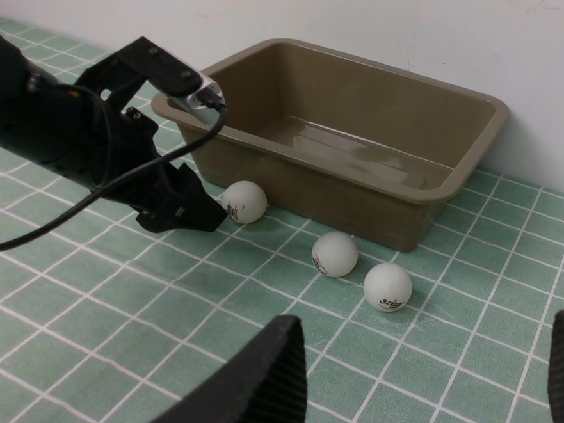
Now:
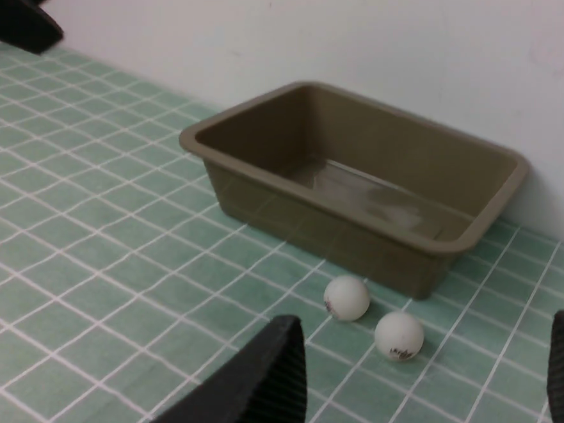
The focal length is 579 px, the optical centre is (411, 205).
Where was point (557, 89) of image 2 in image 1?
hidden
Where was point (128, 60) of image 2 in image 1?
hidden
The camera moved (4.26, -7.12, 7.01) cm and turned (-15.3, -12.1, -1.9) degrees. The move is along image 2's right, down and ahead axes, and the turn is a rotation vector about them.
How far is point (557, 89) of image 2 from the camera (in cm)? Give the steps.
Same point in image 1: hidden, so can't triangulate
Depth by eye ≈ 48.1 cm
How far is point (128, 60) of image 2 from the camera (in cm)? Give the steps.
Same point in image 1: hidden, so can't triangulate
Depth by eye ≈ 69.7 cm
